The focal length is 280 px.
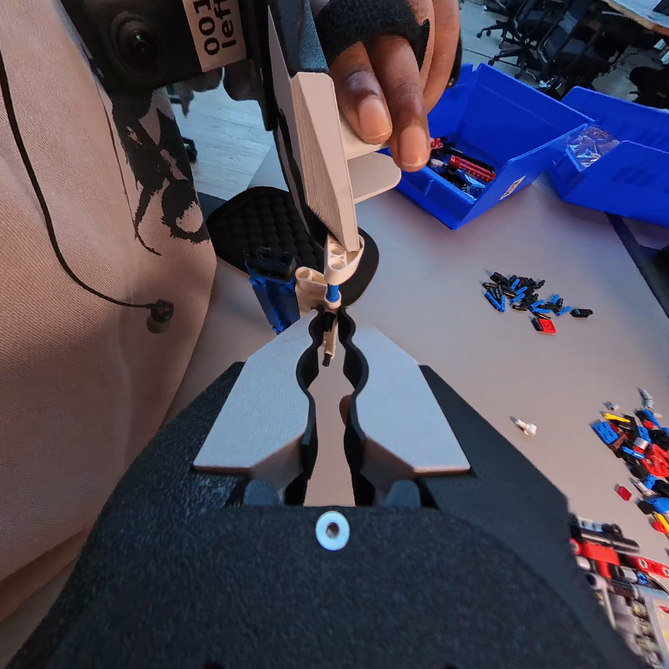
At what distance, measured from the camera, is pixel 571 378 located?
0.29m

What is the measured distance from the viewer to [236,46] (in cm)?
16.4

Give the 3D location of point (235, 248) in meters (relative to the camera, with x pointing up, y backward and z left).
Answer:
(0.086, -0.281, 0.099)

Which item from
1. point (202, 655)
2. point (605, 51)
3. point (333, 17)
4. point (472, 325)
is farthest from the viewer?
point (605, 51)

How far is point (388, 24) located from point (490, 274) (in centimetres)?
30.9

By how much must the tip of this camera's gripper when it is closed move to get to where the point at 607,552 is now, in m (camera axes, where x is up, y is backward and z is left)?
(-0.155, -0.029, -0.177)

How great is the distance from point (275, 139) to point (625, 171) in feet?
1.83

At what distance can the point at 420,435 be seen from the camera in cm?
7.1

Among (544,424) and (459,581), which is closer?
(459,581)

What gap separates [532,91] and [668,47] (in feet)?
13.59

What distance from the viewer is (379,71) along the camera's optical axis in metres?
0.11

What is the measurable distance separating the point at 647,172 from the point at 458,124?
0.31 meters

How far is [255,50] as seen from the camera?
0.14 m

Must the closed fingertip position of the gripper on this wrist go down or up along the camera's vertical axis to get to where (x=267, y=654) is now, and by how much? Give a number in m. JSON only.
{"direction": "down", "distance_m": 0.057}

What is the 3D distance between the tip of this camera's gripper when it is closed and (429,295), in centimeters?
19.9

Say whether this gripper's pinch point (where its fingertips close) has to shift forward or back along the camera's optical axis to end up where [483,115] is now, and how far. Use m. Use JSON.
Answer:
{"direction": "forward", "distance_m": 0.357}

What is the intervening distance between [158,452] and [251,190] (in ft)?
1.09

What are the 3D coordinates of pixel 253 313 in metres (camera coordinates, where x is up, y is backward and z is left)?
(0.020, -0.265, 0.077)

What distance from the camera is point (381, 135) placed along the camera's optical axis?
11.0 centimetres

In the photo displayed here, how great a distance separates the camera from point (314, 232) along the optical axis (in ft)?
0.41

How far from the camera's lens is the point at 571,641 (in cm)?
3.8

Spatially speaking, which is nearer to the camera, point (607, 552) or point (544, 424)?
point (607, 552)

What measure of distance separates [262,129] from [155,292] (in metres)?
2.11

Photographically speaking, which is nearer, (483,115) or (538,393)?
(538,393)

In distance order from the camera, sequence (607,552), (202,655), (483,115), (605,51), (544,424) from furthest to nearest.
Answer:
1. (605,51)
2. (483,115)
3. (544,424)
4. (607,552)
5. (202,655)

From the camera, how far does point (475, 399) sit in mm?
259

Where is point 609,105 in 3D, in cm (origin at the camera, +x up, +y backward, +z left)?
(42.4, -52.1, -50.9)
